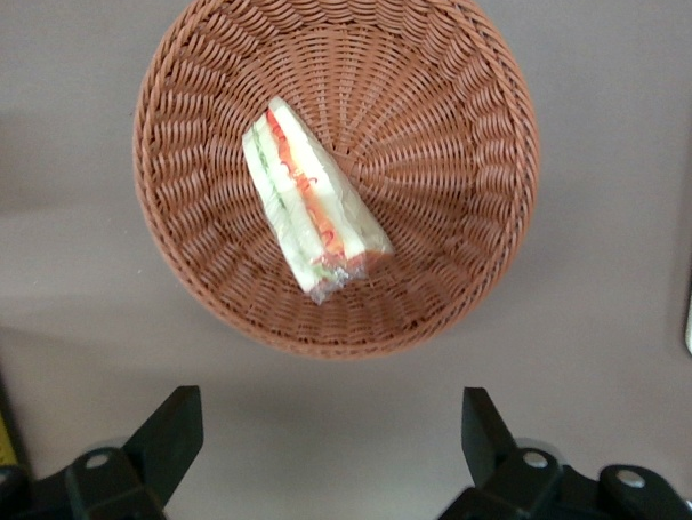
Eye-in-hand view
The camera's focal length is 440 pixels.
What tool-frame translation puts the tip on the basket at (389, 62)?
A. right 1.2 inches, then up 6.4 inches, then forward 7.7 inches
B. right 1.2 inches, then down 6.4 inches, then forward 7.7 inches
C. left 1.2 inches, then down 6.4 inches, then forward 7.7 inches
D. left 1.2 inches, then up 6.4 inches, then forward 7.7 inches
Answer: A
